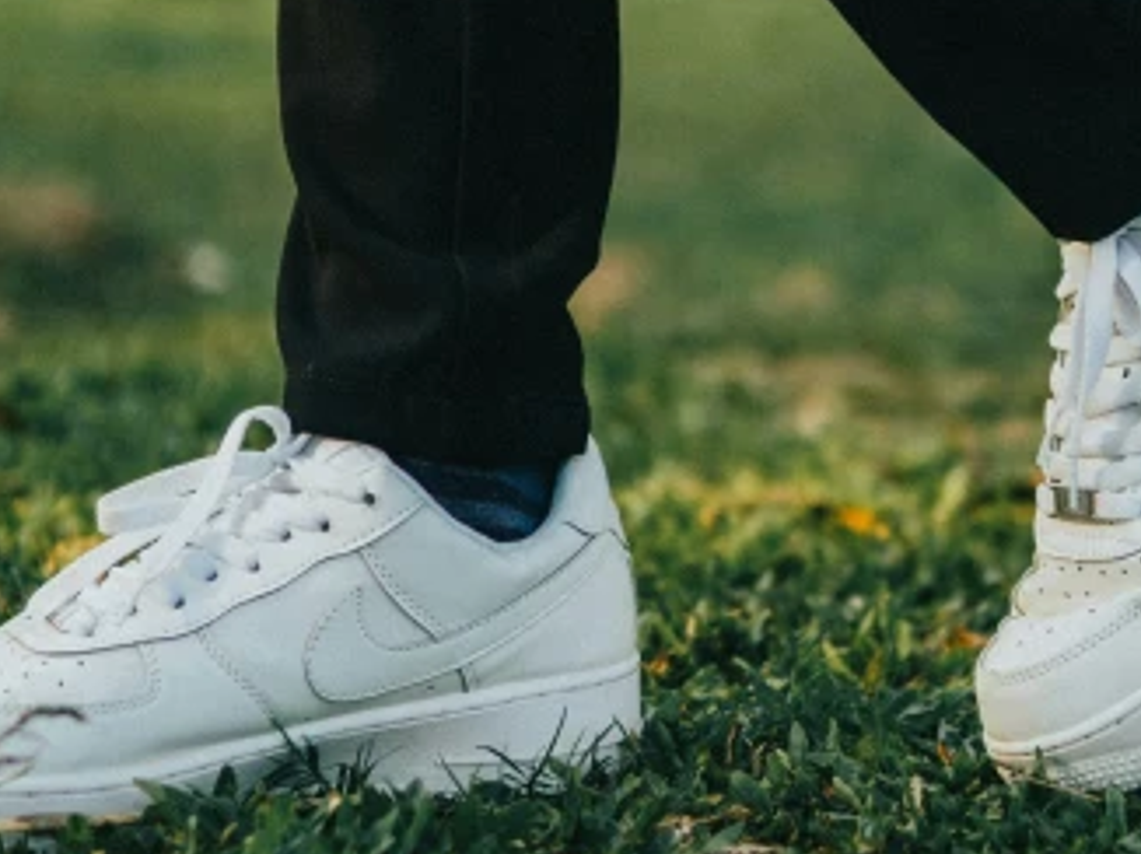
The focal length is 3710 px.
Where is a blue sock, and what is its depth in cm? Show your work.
Position in the image: (488, 491)
Opposite edges: (397, 467), (551, 502)
Span in pixels = sqrt((551 - 397)^2 + (502 - 467)^2) = 158 px
True span ≈ 5.5 cm
Depth = focal length * true span / span in pixels = 3710 * 5.5 / 158 = 129.1 cm
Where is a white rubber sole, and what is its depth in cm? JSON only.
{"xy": [323, 743], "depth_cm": 127.0}
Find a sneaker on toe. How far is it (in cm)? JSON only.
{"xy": [253, 645], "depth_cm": 125.4}
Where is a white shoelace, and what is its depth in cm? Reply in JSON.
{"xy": [1118, 358], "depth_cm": 125.2}
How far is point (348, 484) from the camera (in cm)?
127.1
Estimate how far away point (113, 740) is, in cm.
122.4
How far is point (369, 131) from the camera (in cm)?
128.4
